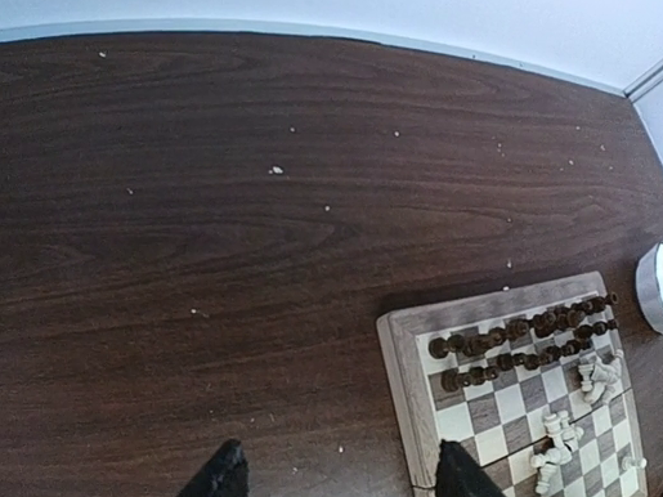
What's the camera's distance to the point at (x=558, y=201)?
48.7 cm

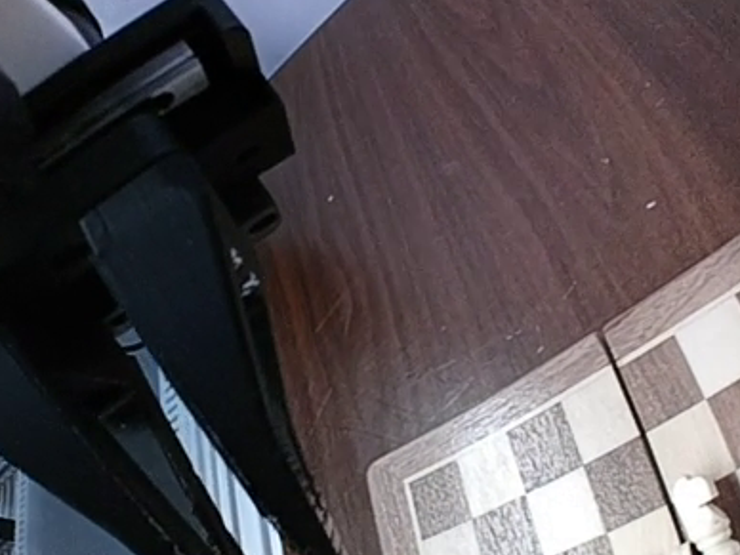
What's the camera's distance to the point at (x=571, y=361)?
27.4 cm

